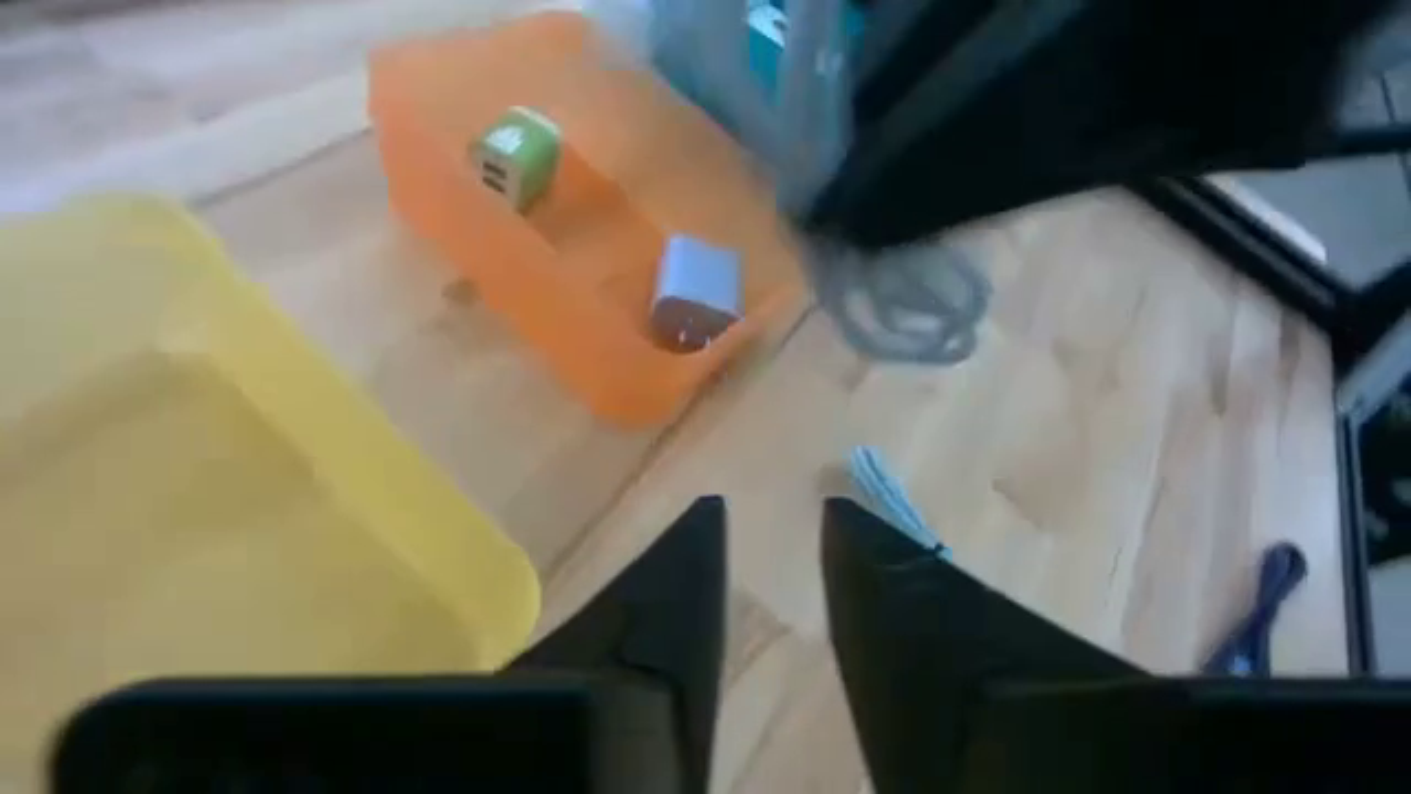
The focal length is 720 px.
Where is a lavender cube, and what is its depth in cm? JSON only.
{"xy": [695, 290], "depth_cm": 33.6}
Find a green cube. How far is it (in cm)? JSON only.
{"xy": [512, 159], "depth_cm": 33.9}
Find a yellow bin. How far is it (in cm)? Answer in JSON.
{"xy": [201, 486], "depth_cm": 24.3}
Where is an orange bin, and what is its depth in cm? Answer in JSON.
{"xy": [554, 265], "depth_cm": 28.7}
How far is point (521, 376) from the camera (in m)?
0.313
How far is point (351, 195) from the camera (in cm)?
33.1
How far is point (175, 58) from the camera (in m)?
0.336
